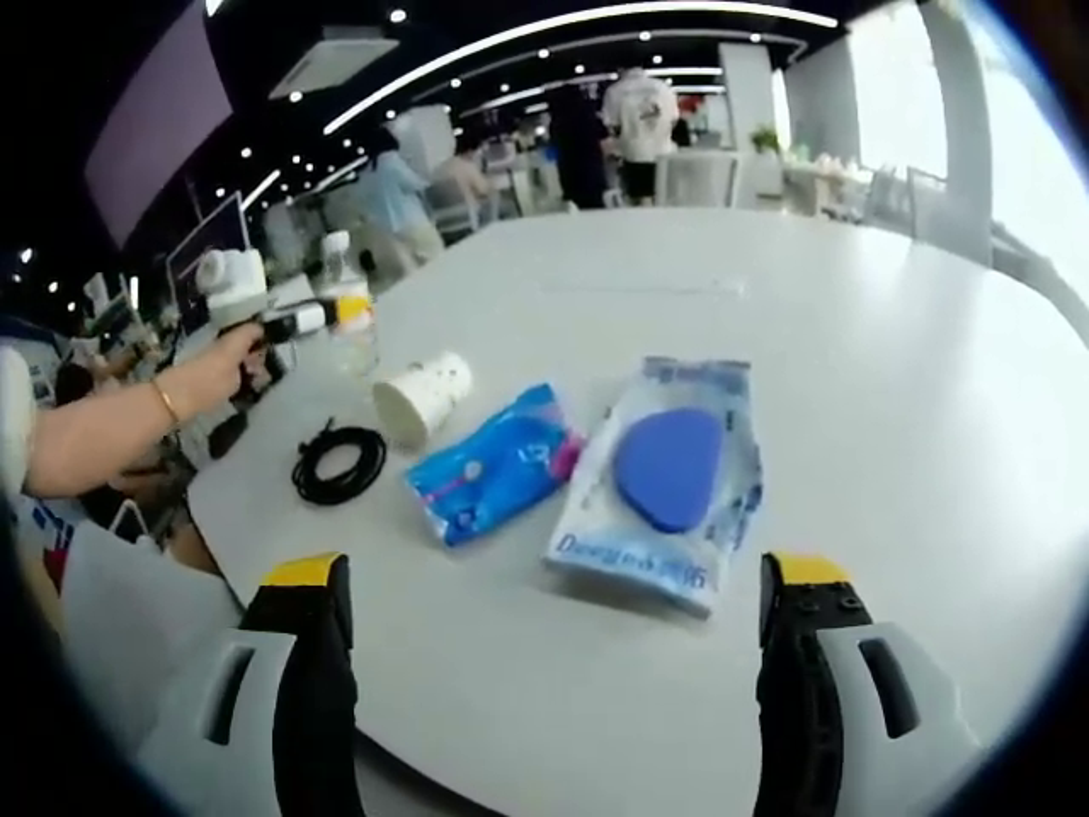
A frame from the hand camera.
Prompt: Moving your eyes downward from the top of the picture, which do you hit first: the wipes pack at 671,548 or the paper cup at 414,400? Answer in JSON.
Response: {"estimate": "the paper cup"}

Prompt: Suppose a robot labels objects in order along a horizontal pass, and the wipes pack at 671,548 gets a later label than the blue packet at 482,480. Did it start at the left or right? Answer in JSON.
Response: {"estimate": "left"}

Prompt: If you set aside whichever of the paper cup at 414,400 and the wipes pack at 671,548 is farther from the camera, is the paper cup at 414,400 what remains? Answer in JSON.
Response: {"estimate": "no"}

Prompt: If this image were rotated a full 360 degrees, on which side of the wipes pack at 671,548 would the blue packet at 482,480 be, left or right? Answer in JSON.
Response: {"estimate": "left"}

